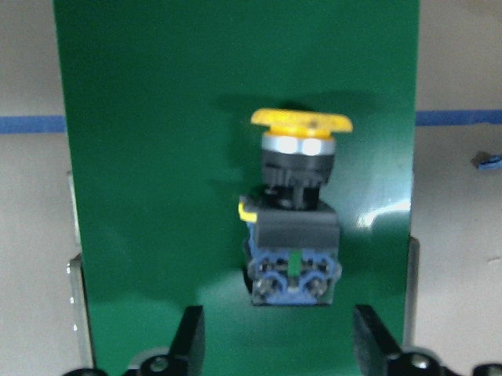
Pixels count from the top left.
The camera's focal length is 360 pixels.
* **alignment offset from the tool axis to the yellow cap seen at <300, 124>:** Right: 0.2 inches, up: 3.3 inches
